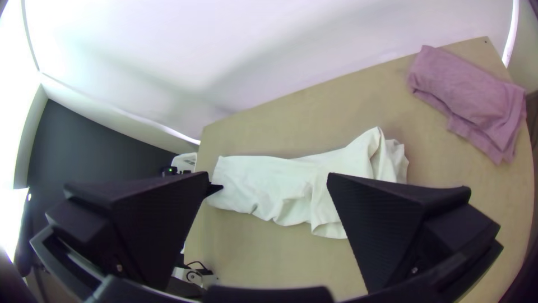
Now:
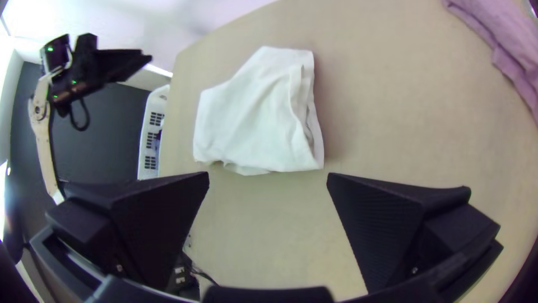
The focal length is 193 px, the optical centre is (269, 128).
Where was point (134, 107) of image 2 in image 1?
[157, 164]
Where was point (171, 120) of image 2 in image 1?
hidden
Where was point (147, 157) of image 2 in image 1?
hidden
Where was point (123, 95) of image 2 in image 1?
[148, 153]
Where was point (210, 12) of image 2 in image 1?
[234, 95]
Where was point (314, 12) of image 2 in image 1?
[317, 107]
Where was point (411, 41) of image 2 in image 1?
[384, 127]
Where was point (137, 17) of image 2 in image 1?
[170, 92]
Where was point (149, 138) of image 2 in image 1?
hidden
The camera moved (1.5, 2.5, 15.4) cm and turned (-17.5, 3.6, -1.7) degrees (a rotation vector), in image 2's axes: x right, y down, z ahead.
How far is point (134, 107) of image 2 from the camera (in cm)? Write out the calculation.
Match in image 1: (157, 164)
Lens distortion: too large to triangulate
Depth ≈ 136.2 cm
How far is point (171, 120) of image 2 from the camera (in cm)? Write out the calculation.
Match in image 1: hidden, so can't triangulate
Depth ≈ 67.0 cm
